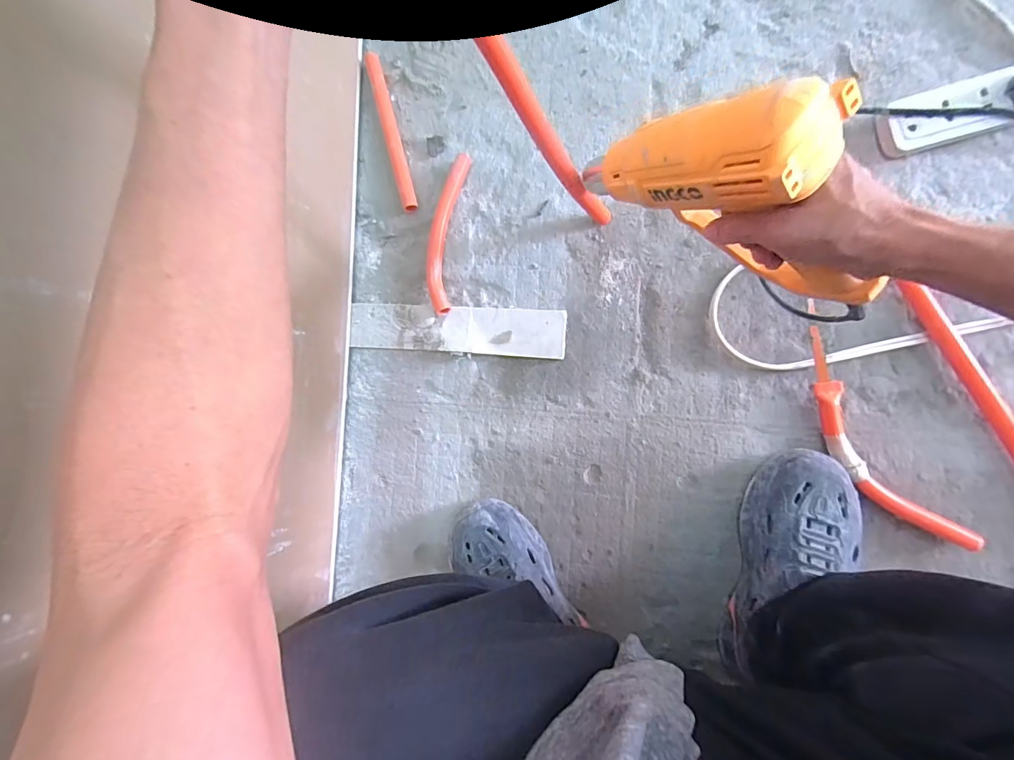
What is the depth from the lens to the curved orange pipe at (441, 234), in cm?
57.2
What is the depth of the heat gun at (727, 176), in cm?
32.2
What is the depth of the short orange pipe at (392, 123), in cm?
58.9
